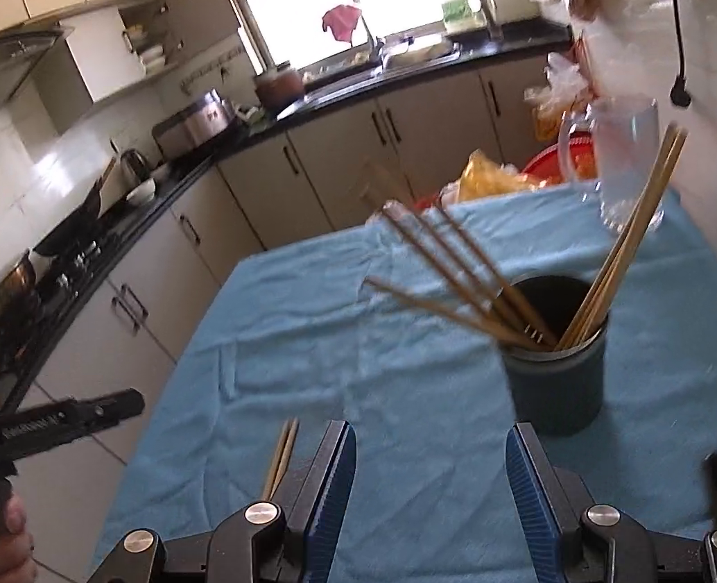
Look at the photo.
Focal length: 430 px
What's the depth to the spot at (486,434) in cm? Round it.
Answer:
around 31 centimeters
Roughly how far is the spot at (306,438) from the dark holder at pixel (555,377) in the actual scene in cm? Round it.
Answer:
around 24 centimeters
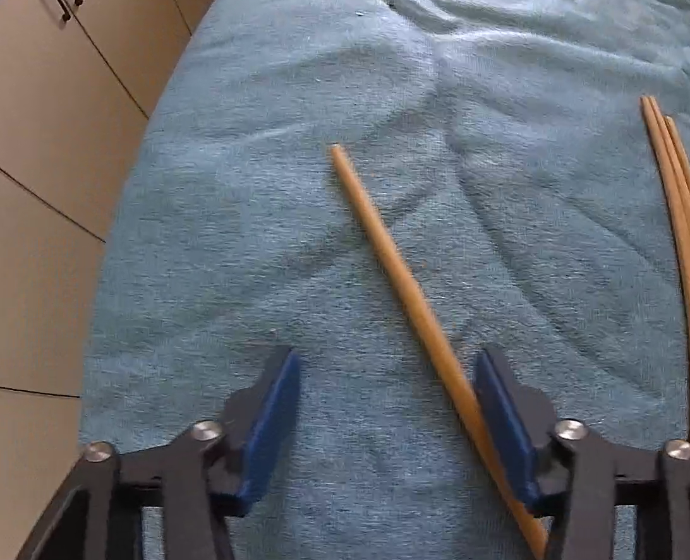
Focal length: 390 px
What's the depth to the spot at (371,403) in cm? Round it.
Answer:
around 12 centimeters
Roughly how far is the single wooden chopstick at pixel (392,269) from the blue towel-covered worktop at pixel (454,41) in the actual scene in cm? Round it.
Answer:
around 12 centimeters
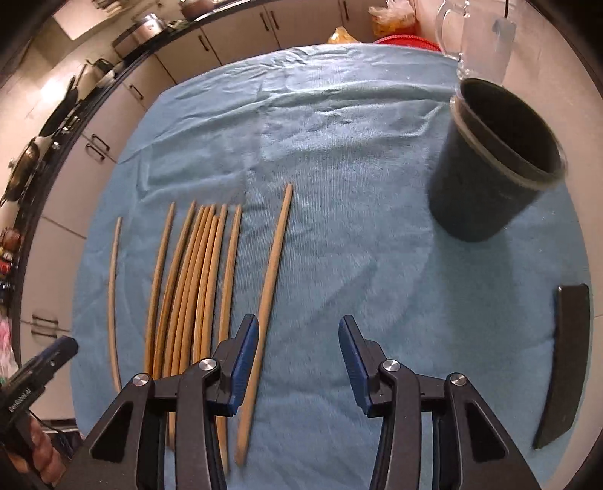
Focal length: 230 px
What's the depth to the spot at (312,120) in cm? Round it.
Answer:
around 21 centimeters
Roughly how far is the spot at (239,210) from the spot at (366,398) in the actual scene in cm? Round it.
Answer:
around 17 centimeters
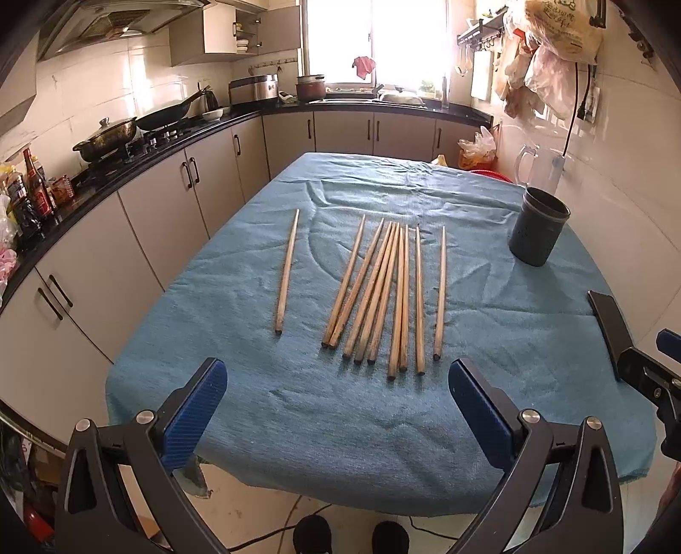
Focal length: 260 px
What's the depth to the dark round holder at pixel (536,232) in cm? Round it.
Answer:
around 29 centimeters
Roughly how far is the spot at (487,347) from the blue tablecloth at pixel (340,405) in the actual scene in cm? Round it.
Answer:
around 16 centimeters
